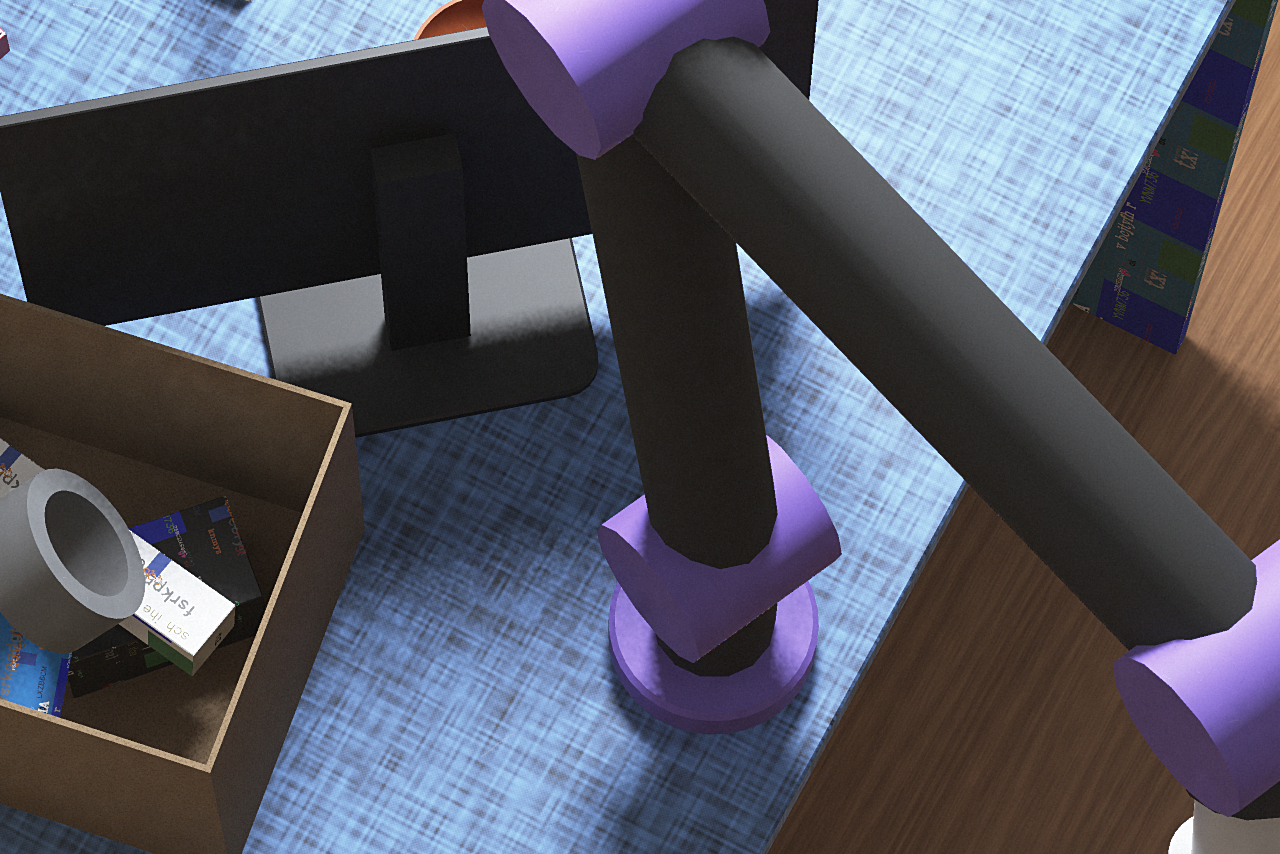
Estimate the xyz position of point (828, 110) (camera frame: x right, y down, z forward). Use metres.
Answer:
(0.131, -0.221, 3.608)

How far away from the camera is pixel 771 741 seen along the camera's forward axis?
11.262 feet

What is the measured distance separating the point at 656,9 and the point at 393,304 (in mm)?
740

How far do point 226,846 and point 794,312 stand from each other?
1.821ft

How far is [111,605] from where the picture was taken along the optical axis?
3268mm

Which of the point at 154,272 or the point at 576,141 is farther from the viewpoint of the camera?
the point at 154,272

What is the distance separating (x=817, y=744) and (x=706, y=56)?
79.0 centimetres

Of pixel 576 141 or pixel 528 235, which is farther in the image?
pixel 528 235

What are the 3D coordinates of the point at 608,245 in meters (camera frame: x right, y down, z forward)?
(-0.018, -0.103, 2.938)

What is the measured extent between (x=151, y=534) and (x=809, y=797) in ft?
3.305

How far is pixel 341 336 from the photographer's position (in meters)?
3.529

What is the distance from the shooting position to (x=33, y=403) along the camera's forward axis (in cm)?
346.4

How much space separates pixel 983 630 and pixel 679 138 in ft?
5.306

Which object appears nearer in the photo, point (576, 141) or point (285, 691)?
point (576, 141)

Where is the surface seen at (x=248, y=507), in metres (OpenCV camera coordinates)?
(-0.264, 0.054, 3.488)

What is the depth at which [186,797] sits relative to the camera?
3.255 metres

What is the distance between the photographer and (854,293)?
2.764 metres

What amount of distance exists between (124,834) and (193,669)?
121 millimetres

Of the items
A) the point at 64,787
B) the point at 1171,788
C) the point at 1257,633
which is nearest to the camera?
the point at 1257,633

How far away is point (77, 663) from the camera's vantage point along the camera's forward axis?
11.085ft

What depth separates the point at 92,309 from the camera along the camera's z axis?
134.81 inches

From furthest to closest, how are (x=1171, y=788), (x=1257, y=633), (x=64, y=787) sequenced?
(x=1171, y=788)
(x=64, y=787)
(x=1257, y=633)

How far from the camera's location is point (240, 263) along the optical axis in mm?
3407
